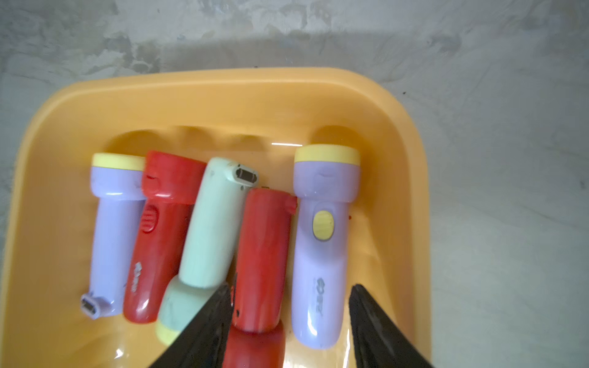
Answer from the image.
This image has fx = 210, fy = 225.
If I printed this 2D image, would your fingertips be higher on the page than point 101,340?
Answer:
yes
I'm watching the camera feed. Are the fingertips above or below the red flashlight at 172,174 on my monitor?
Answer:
below
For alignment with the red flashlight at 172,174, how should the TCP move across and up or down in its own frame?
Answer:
8.7 centimetres left / 2.5 centimetres up
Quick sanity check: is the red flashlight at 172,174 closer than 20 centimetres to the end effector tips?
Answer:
yes
